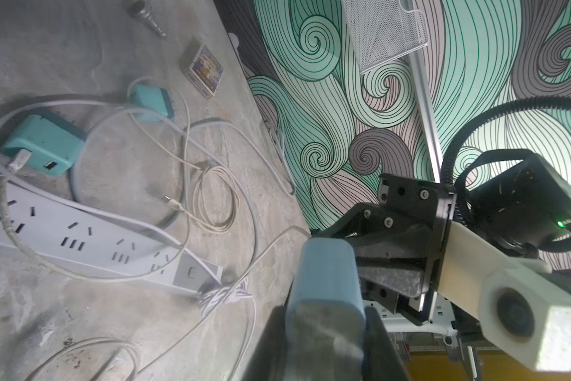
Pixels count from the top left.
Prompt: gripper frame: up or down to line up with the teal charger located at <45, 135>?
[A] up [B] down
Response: A

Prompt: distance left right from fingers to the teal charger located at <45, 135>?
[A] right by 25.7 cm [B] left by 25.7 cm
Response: B

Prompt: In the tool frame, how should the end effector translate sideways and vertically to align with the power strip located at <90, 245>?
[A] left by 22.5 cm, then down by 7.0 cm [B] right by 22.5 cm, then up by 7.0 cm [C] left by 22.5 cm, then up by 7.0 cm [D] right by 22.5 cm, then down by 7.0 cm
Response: A

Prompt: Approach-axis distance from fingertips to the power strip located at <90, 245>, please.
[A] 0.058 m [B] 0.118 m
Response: B

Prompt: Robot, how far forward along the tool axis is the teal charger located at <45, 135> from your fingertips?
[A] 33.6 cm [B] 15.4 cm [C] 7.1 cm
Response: B

